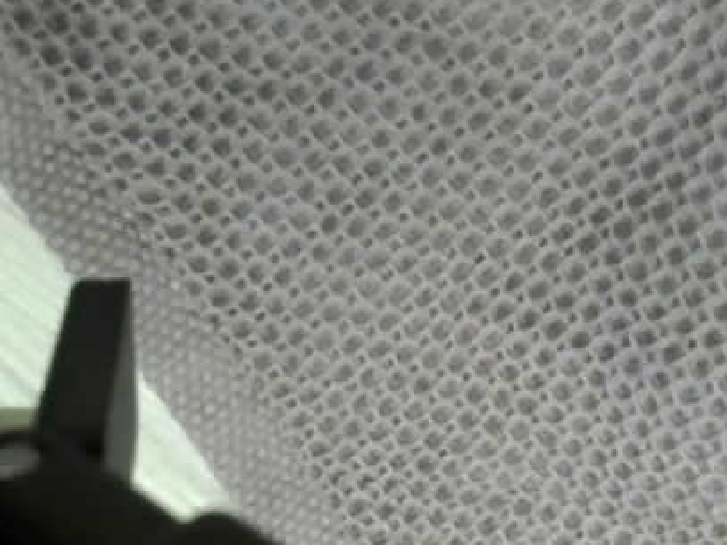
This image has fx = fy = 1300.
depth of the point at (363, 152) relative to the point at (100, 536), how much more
About 13.9cm further away.
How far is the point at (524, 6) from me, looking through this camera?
That's 22.9cm.
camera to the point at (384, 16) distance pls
It's roughly 22.8cm from the lens.
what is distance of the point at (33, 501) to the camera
It's about 10.6cm away.
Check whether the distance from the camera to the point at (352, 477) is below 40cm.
Yes.
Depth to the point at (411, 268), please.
25.1cm, roughly.
